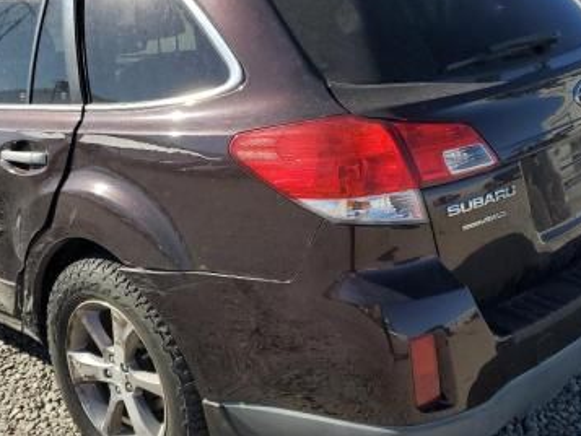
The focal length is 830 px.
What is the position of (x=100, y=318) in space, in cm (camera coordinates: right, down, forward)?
(-64, 34, 275)

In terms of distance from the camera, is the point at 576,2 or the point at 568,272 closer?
the point at 568,272

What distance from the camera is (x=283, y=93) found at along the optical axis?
7.18 ft

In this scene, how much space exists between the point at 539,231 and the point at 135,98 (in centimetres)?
125

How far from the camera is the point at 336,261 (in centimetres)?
208

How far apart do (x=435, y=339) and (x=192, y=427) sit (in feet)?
2.71

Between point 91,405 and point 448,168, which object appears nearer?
point 448,168

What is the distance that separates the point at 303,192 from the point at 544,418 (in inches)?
62.2

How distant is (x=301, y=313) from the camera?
7.05 feet

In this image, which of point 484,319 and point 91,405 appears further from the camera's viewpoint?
point 91,405

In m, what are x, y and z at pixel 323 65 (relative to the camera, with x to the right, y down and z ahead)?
(0.09, -0.41, 2.22)

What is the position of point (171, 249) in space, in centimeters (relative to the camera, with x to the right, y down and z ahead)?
(-34, 9, 234)

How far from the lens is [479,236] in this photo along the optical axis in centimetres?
221

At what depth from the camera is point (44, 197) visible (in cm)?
272

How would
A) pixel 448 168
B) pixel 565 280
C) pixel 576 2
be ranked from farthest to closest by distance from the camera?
pixel 576 2 > pixel 565 280 > pixel 448 168

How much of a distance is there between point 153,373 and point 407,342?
3.02 ft

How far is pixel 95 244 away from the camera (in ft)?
8.71

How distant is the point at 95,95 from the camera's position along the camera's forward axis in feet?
8.72

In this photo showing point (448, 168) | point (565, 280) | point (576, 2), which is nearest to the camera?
point (448, 168)

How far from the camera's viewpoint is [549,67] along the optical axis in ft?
8.33

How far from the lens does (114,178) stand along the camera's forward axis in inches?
98.0

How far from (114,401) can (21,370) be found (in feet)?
3.35

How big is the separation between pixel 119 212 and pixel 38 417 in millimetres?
1219
